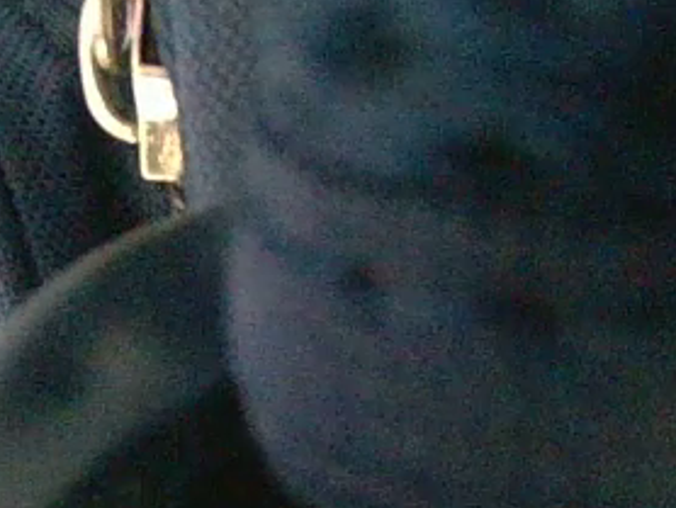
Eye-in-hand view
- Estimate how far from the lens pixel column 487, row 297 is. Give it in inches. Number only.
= 2.0
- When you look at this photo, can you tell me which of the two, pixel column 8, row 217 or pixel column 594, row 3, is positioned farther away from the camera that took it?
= pixel column 8, row 217
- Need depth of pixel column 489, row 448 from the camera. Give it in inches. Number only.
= 2.0
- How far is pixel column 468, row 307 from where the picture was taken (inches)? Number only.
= 2.0
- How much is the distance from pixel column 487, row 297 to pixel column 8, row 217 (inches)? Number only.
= 5.2
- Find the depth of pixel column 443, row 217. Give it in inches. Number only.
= 2.0
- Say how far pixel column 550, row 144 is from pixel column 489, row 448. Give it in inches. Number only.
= 0.6
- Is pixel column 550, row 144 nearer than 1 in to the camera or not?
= no
